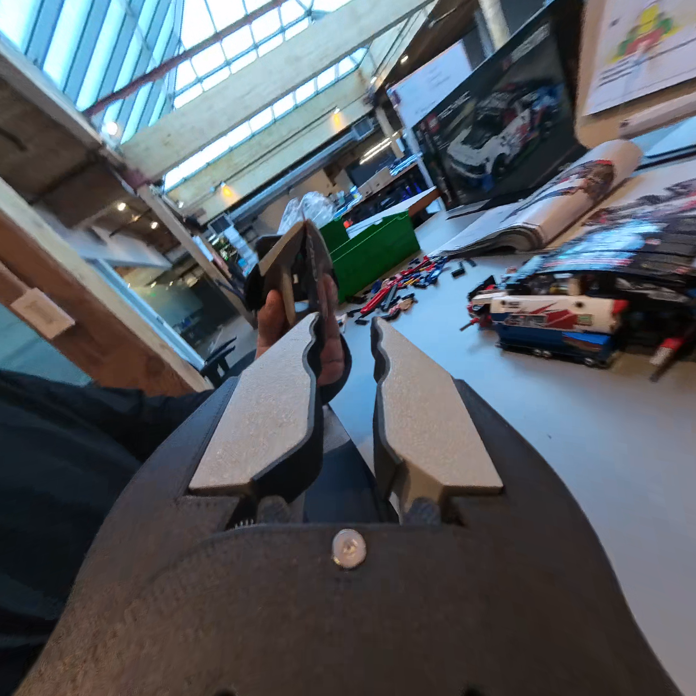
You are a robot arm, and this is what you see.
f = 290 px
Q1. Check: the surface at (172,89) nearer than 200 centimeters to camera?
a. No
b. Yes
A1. a

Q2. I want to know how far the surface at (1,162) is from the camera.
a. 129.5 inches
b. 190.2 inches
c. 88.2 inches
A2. a

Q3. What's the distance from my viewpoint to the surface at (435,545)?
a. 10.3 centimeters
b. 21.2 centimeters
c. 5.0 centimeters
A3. c

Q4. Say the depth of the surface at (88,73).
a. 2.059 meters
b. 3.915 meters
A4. b

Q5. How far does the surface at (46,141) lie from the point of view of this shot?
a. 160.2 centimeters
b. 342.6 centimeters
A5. b

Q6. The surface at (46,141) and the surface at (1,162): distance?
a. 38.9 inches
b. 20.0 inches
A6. b

